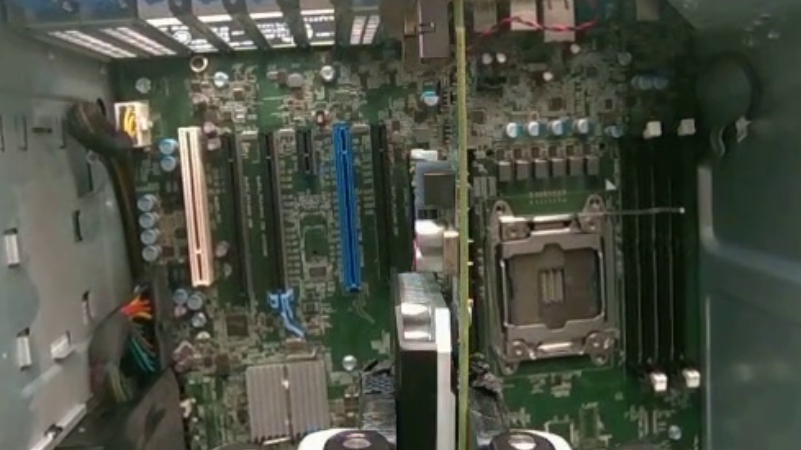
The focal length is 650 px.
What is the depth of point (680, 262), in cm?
38.3
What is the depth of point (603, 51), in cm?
37.0
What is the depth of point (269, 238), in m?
0.362
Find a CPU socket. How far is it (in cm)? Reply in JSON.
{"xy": [552, 261], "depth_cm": 37.5}
